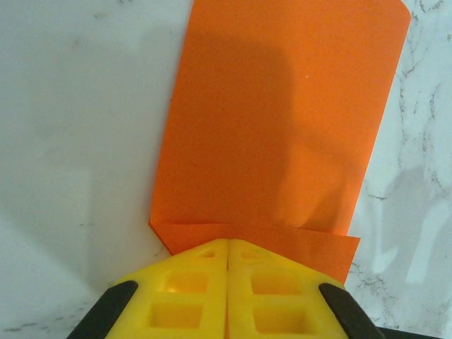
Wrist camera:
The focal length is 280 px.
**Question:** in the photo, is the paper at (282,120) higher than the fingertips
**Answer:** Yes.

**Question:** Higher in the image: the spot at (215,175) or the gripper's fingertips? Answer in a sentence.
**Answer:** The spot at (215,175) is higher in the image.

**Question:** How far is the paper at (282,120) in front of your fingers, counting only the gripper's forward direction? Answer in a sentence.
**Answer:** The paper at (282,120) is 22 millimeters ahead.

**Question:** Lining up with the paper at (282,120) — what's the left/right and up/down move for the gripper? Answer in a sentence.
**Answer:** Jog 18 millimeters to the right and 40 millimeters up.

